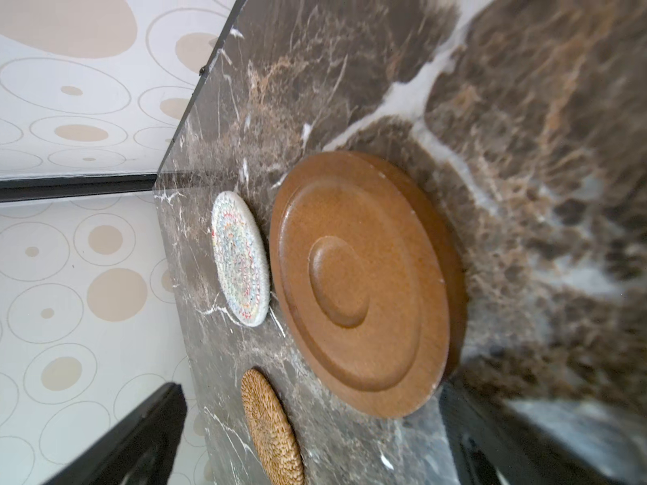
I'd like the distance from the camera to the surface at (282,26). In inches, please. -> 5.3 in, roughly.
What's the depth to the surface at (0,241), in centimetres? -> The surface at (0,241) sits about 46.5 cm away.
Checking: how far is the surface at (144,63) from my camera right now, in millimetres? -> Close to 257 mm.
